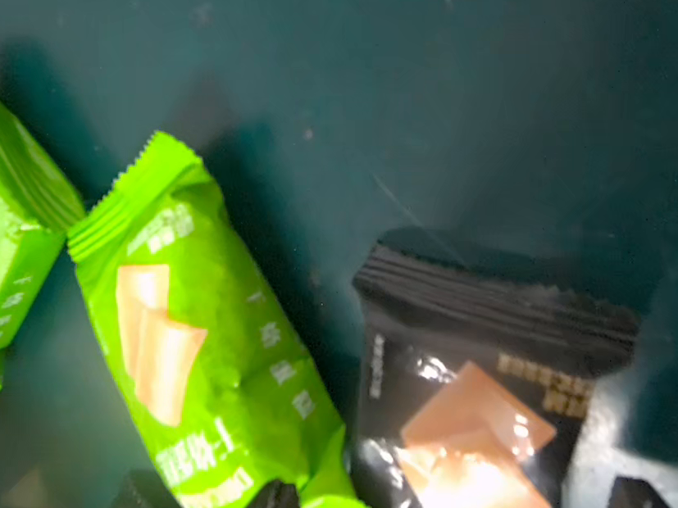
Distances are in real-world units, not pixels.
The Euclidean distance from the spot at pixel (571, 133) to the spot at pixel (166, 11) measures 9.3 centimeters.
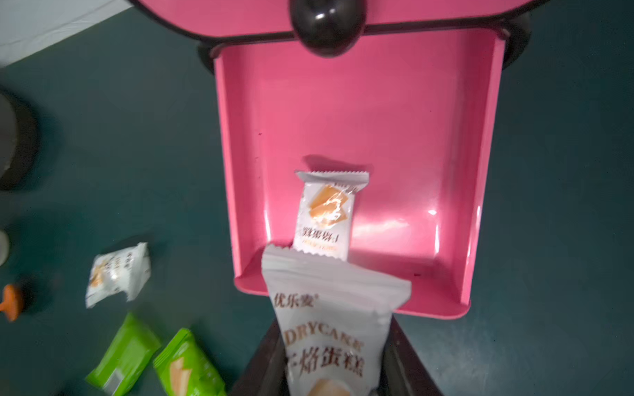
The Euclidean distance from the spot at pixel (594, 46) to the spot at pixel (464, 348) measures 28.5 centimeters.
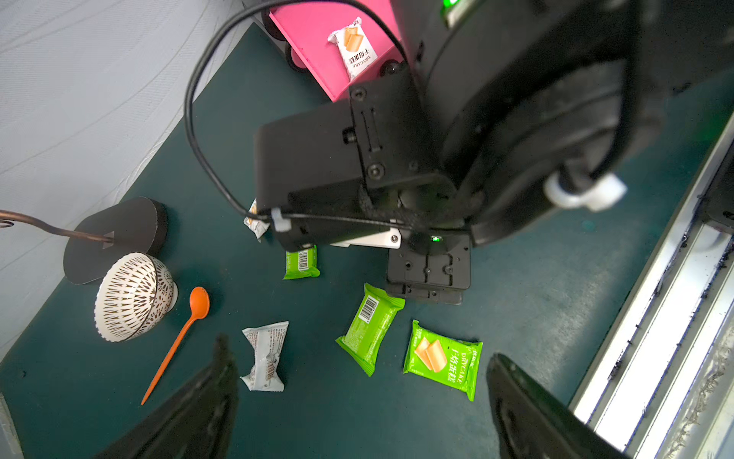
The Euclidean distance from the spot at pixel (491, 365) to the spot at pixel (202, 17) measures 65.7 centimeters.
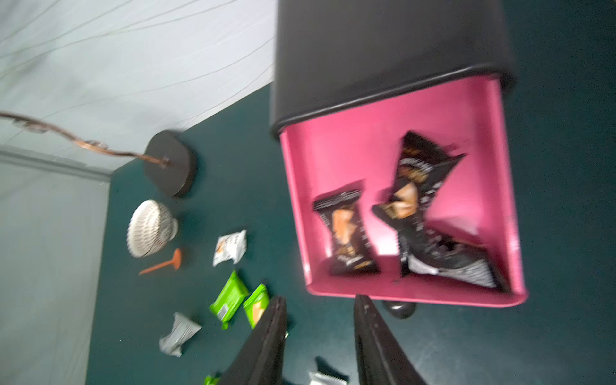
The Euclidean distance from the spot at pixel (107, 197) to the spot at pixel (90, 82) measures 41.5 centimeters.
